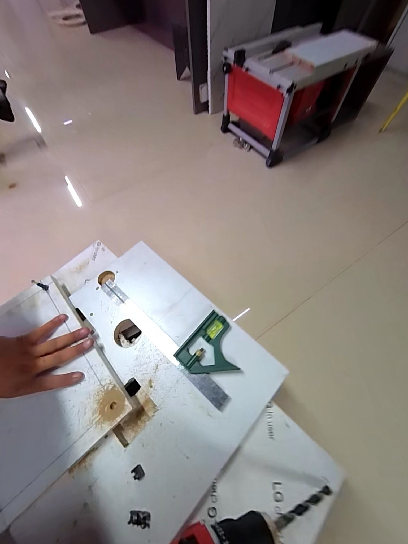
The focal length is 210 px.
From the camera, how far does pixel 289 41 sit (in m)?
0.798

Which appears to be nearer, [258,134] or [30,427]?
[30,427]

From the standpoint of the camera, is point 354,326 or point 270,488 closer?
point 270,488

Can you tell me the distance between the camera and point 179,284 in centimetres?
41.6

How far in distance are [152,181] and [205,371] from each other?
1209 millimetres

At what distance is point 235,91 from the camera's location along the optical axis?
85.6 cm

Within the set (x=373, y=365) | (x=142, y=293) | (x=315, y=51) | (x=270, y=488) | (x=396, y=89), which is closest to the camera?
(x=270, y=488)

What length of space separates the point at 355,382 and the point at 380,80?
1542mm

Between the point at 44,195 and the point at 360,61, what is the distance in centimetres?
136.8

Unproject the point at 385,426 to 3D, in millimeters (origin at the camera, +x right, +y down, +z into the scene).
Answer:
(502, 425, 575)

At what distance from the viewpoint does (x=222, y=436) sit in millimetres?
299

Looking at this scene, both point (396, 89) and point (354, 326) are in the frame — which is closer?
point (354, 326)

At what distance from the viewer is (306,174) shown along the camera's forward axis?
3.200ft

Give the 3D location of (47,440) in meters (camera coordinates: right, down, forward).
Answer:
(-0.220, 0.238, 0.294)

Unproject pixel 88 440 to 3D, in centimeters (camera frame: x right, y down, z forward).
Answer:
(-16.0, 23.3, 28.9)

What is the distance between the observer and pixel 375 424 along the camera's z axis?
22.96 inches

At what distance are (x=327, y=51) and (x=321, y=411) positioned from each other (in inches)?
53.01

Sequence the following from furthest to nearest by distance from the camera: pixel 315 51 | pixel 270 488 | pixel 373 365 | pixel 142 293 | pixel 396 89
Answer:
pixel 396 89 > pixel 315 51 > pixel 373 365 > pixel 142 293 > pixel 270 488

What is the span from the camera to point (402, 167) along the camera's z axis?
3.689ft

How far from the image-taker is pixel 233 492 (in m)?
0.290

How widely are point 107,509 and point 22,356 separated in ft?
0.769

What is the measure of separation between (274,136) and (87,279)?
859 millimetres

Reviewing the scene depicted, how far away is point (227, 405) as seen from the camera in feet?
1.044
